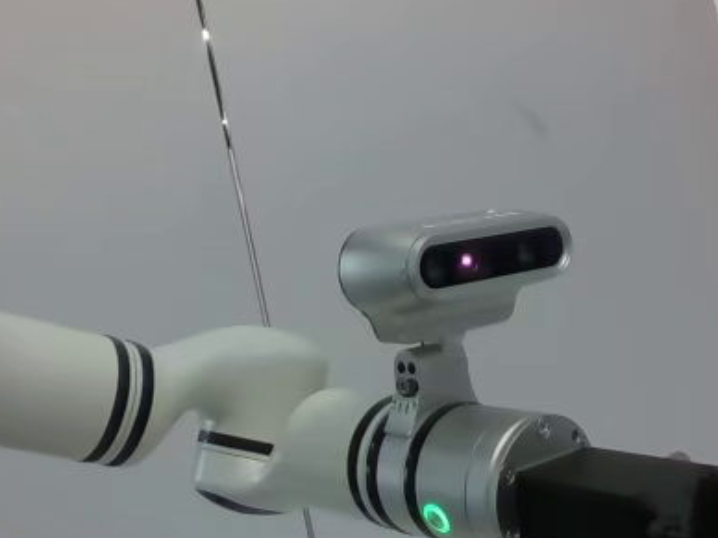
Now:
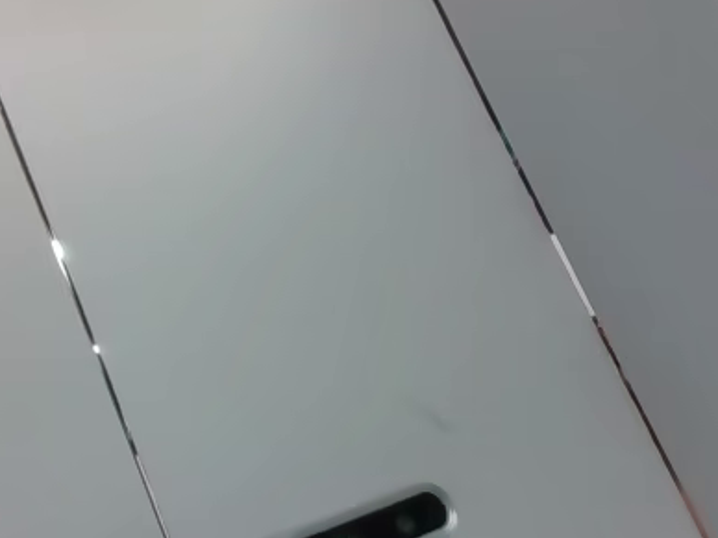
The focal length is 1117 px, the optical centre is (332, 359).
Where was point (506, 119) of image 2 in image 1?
out of view
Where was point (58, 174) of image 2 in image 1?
out of view
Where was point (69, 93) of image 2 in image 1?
out of view
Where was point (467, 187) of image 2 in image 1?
out of view
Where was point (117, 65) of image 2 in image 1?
out of view
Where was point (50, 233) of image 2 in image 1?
out of view
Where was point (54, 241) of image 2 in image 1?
out of view
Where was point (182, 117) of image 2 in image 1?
out of view
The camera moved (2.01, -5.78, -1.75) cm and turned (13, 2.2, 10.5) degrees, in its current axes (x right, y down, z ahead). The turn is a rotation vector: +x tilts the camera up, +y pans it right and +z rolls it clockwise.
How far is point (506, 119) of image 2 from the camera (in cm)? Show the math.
Same point in image 1: out of view, so can't triangulate
Depth by eye: about 100.7 cm
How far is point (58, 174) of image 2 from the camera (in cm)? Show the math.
Same point in image 1: out of view, so can't triangulate
Depth by eye: about 95.3 cm
